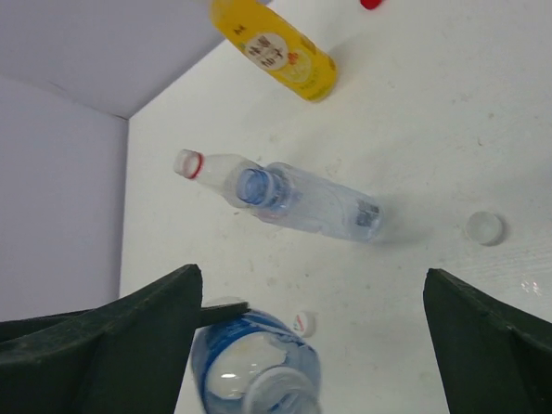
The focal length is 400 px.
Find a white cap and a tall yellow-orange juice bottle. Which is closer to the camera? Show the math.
White cap: pixel (485, 225), depth ≈ 37.3 cm
Tall yellow-orange juice bottle: pixel (280, 50), depth ≈ 47.0 cm
Compare the depths: 37.3 < 47.0
Answer: white cap
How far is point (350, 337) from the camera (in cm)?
45.7
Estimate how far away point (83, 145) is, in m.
0.885
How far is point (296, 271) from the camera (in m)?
0.530
